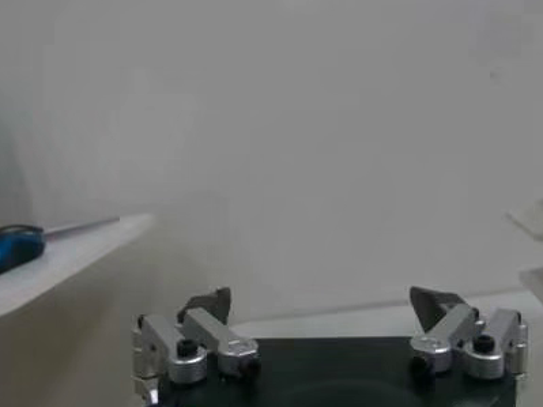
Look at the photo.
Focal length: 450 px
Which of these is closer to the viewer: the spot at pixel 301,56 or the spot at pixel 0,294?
the spot at pixel 0,294
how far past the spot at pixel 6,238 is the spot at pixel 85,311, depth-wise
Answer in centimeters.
35.6 cm
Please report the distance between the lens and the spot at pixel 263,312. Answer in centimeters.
73.5 cm
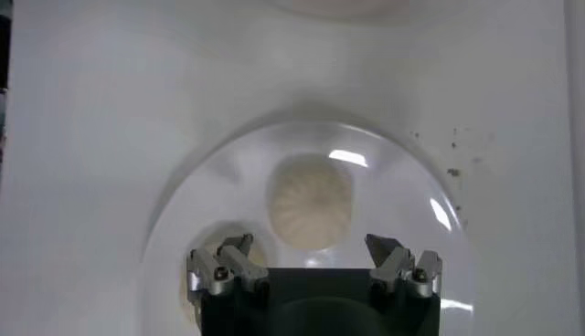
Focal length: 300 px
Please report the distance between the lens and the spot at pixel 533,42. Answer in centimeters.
32.4 cm
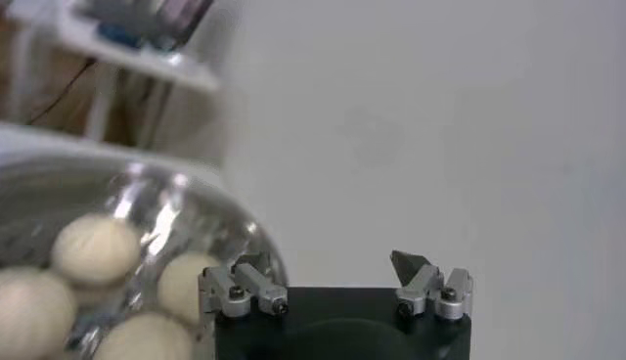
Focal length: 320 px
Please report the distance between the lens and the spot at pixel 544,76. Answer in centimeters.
35.0 cm
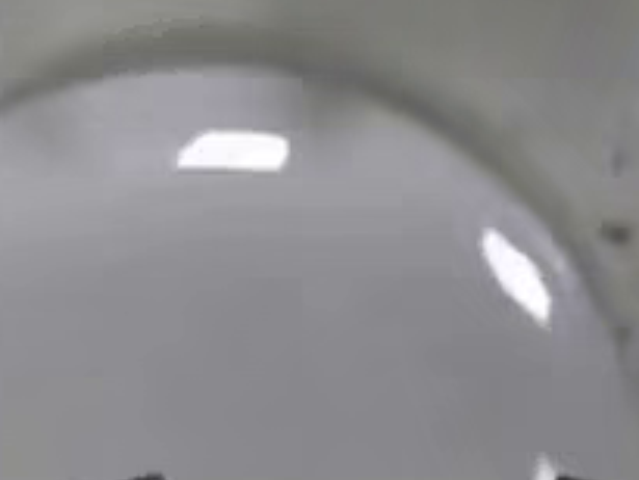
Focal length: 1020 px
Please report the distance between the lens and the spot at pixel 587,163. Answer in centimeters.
40.6 cm
